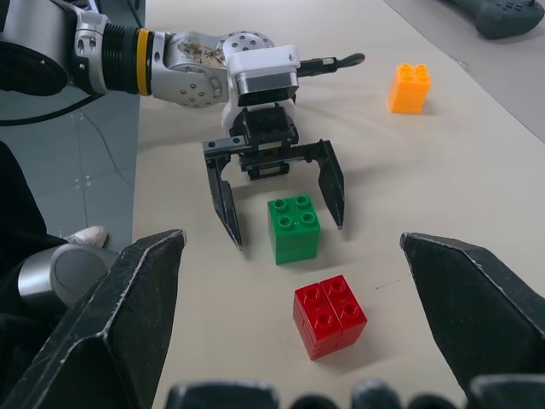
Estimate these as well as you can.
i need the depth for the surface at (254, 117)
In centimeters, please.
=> Roughly 25.6 centimeters from the viewpoint.
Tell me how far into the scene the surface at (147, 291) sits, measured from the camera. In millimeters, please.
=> Around 71 millimeters.
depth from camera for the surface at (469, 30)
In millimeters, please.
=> About 484 millimeters from the camera.
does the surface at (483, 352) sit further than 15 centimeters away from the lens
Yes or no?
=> No
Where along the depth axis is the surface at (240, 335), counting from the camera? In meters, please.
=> 0.215 meters from the camera.
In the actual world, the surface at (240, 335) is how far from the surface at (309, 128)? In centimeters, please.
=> Around 21.6 centimeters.
